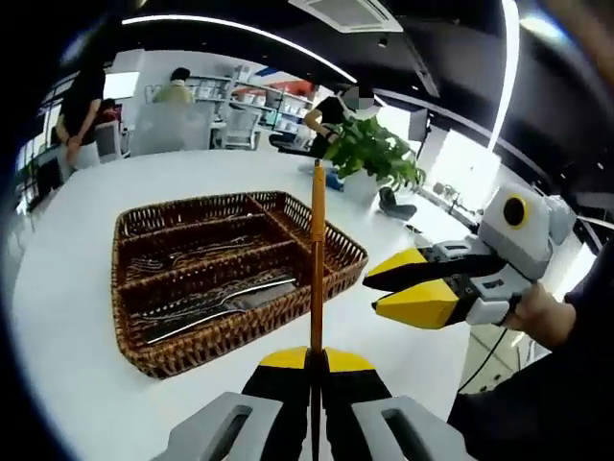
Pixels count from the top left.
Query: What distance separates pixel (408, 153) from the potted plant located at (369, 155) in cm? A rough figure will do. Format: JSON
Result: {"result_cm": 14}
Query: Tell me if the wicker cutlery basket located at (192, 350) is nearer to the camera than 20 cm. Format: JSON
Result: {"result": true}
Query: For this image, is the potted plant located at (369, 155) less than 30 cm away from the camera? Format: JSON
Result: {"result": false}
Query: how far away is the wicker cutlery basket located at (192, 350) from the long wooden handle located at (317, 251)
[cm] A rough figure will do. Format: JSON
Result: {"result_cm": 14}
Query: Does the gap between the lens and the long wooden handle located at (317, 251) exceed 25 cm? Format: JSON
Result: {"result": false}
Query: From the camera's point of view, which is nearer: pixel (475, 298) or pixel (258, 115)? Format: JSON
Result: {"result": "pixel (475, 298)"}
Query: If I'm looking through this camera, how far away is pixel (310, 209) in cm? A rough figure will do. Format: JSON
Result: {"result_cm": 40}
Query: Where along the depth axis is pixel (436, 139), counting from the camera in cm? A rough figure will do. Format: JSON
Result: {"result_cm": 349}
